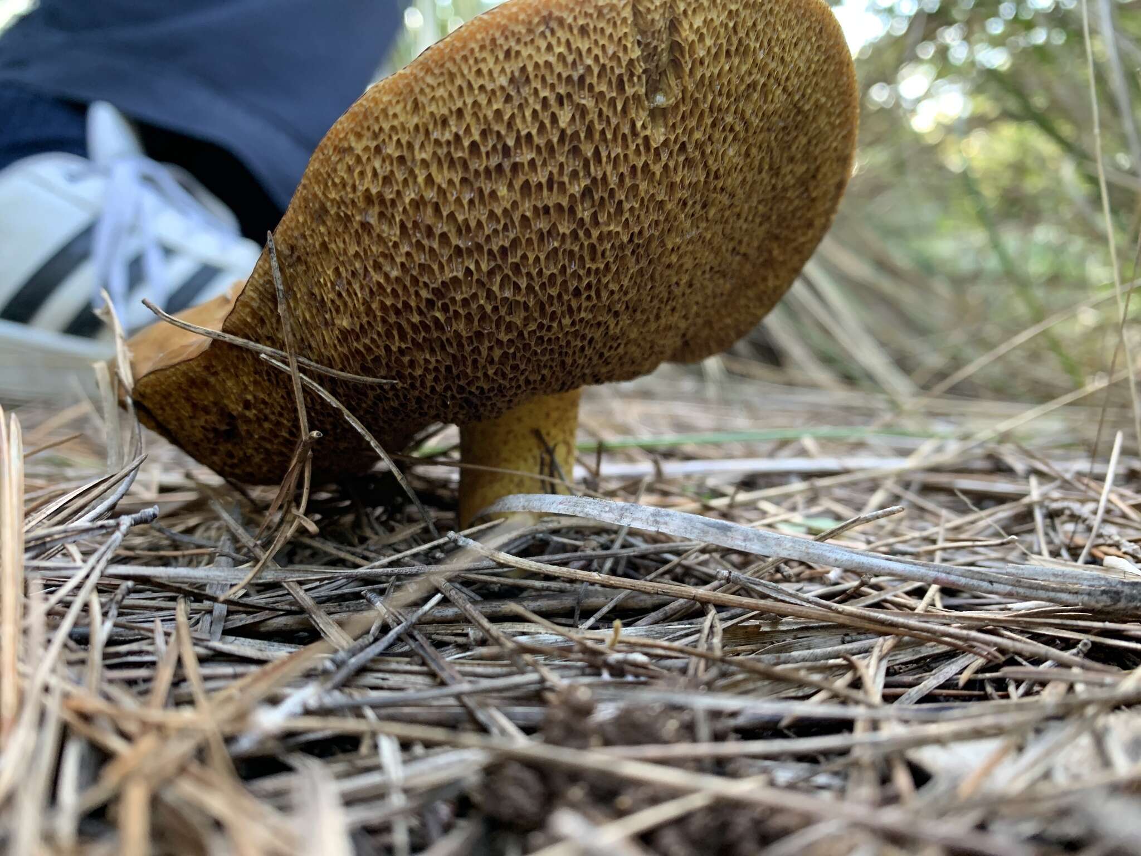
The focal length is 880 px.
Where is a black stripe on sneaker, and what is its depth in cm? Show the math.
Pixel: (88, 314)
Edges: (73, 335), (168, 250)
Size in the image = √((168 − 73)² + (335 − 250)²) = 127 px
Actual size ≈ 5.5 cm
Distance from the camera = focal length × actual size / size in the image = 880 × 5.5 / 127 = 38.1 cm
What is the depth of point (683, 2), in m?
0.184
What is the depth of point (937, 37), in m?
0.445
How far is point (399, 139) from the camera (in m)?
0.183
